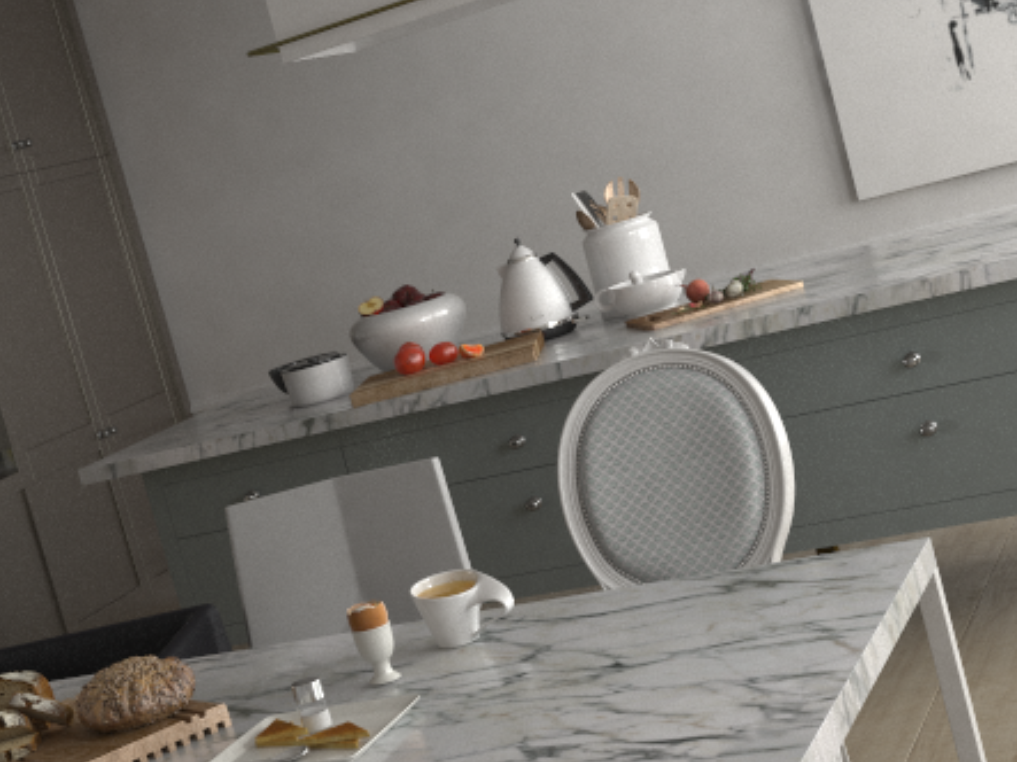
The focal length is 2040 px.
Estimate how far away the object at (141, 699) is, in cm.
257.7
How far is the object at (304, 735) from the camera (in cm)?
233.4
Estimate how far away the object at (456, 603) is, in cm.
260.4
